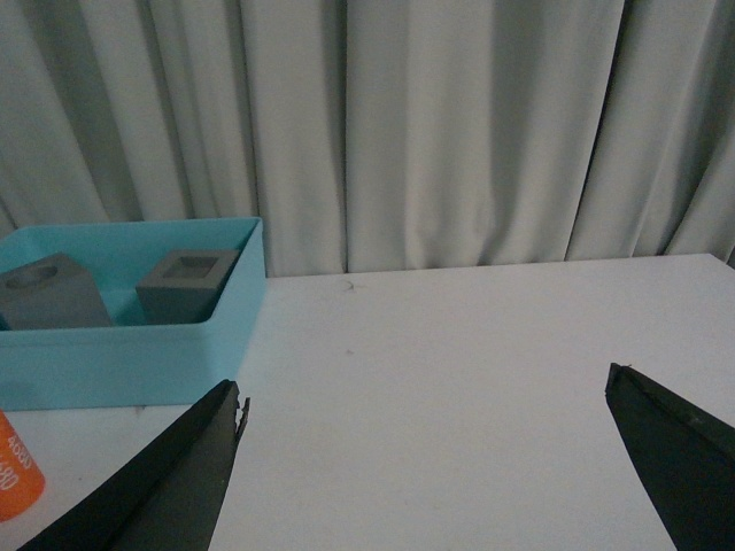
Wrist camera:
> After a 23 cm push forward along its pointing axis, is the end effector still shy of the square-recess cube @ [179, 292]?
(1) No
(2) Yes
2
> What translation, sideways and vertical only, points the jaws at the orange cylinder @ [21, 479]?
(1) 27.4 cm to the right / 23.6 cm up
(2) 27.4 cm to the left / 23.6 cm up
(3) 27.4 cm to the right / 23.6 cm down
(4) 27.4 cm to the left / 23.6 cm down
4
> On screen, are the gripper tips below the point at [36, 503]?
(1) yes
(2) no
2
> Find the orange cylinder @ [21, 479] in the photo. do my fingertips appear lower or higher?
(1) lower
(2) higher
2
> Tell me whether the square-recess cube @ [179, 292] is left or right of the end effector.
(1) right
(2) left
2
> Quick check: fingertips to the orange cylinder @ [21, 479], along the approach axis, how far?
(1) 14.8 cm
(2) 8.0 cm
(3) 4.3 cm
1
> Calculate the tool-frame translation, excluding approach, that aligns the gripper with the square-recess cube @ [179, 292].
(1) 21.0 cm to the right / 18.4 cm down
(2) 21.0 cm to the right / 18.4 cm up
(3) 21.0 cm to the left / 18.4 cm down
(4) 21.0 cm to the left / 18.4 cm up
3
